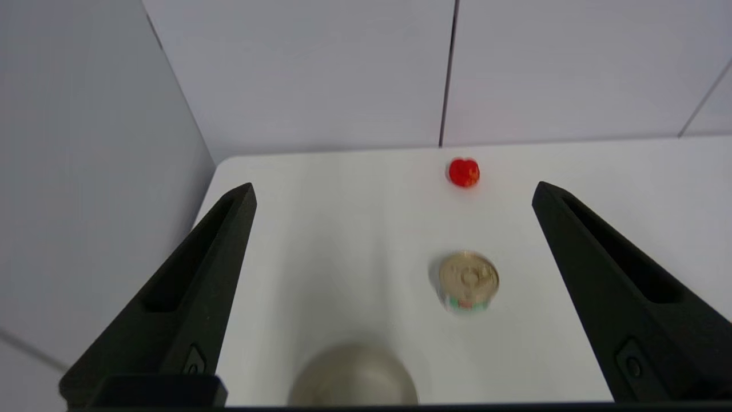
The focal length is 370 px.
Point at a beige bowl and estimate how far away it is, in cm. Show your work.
Pixel: (354, 375)
Edges: (299, 375), (409, 374)
Apparent size = sqrt((409 - 299)^2 + (375 - 374)^2) = 110 px
True size: about 11.2 cm
Depth = focal length * true size / apparent size = 370 * 11.2 / 110 = 37.7 cm
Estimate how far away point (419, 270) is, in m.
0.458
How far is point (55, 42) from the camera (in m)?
0.320
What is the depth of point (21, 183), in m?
0.284
